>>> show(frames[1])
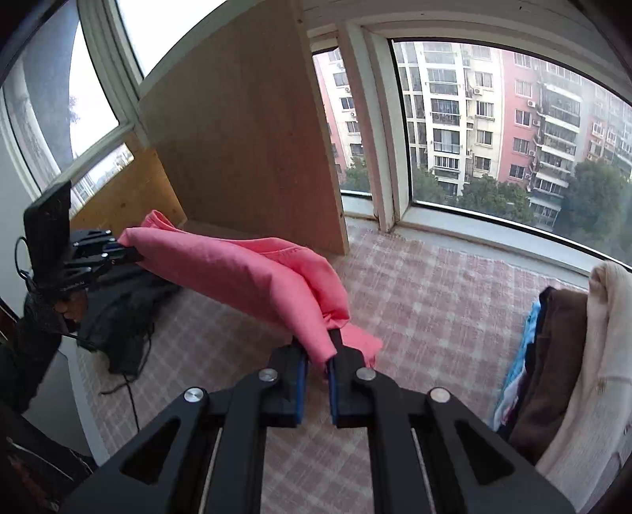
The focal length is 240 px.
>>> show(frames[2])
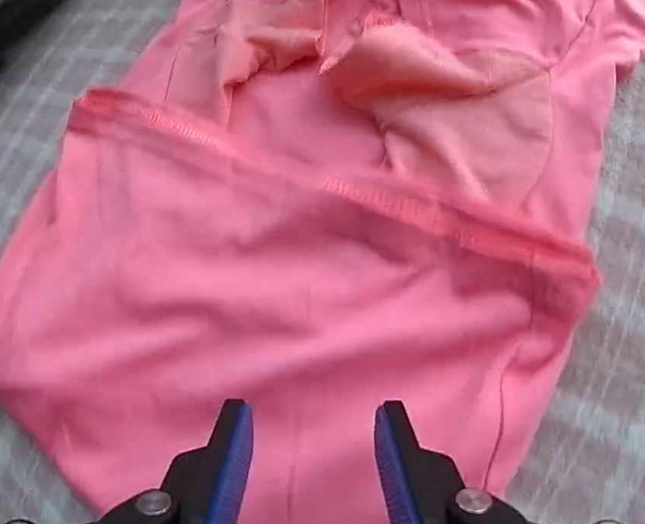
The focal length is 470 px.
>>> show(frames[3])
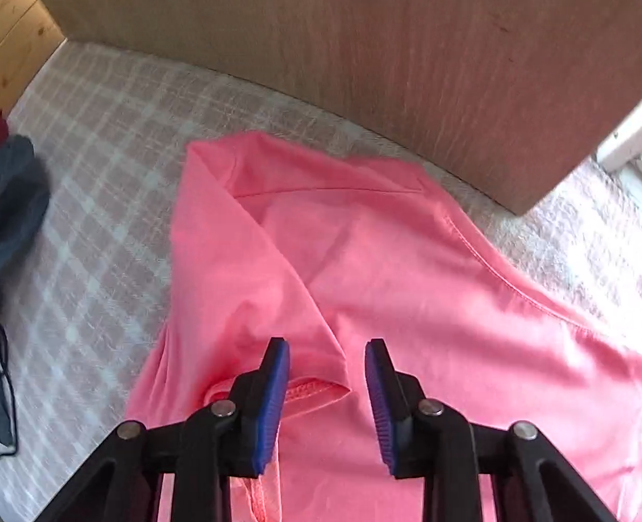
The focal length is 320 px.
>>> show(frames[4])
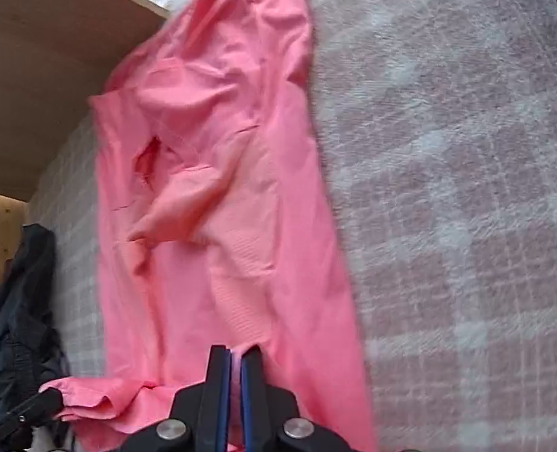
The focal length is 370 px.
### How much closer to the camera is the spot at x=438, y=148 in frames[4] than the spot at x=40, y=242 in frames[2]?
8.8 cm

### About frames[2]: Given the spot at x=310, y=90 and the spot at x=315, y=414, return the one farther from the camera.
the spot at x=310, y=90

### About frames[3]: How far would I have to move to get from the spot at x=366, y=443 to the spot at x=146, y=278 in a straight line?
approx. 15.4 cm

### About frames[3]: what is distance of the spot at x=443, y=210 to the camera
approx. 15.6 cm

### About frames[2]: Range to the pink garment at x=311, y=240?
approx. 19.6 cm

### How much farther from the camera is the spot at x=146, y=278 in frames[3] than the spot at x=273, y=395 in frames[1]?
9.2 cm

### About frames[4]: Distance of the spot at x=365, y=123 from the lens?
approx. 17.2 cm

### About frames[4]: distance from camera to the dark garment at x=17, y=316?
approx. 39.1 cm

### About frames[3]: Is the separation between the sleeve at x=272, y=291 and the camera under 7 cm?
no

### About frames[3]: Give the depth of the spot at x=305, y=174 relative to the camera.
approx. 17.2 cm

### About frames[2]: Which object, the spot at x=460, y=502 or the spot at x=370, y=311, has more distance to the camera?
the spot at x=370, y=311

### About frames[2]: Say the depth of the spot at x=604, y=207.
approx. 16.8 cm

